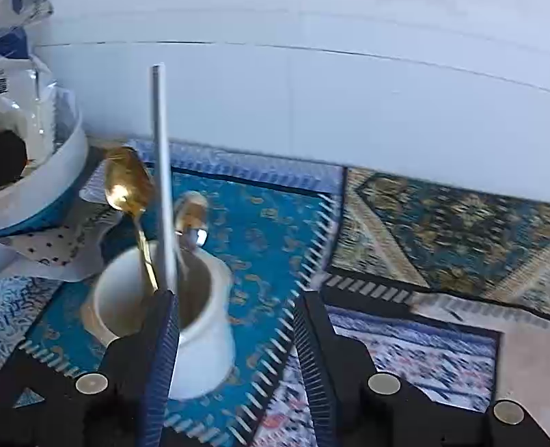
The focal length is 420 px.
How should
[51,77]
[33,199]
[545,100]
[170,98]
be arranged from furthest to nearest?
[170,98] > [33,199] > [51,77] > [545,100]

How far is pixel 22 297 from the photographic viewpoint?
370mm

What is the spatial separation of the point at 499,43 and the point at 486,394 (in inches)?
10.38

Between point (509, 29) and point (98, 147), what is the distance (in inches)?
17.66

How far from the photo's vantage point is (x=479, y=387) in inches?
11.41

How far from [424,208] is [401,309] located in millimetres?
93

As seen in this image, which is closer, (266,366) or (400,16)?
(400,16)

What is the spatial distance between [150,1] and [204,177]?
19.0 cm

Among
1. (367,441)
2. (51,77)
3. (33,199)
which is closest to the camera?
(367,441)

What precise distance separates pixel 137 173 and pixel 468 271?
0.302m

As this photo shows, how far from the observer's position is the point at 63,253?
383 millimetres

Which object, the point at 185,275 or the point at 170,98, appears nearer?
the point at 185,275

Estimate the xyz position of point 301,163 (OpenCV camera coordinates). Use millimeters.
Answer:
(25, -56, 391)

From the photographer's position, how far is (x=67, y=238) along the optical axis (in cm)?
40.7

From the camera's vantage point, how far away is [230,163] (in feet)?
1.357

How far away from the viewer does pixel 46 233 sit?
39.6cm

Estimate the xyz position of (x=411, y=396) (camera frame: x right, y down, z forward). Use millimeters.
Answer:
(28, 35, 78)

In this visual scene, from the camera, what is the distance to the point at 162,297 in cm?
11.4

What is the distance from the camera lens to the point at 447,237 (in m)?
0.370

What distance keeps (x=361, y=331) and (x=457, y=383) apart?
0.092 meters

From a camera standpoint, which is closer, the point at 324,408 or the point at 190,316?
the point at 324,408

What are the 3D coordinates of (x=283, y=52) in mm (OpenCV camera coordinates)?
(9, -139, 325)

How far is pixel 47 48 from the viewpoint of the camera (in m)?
0.395
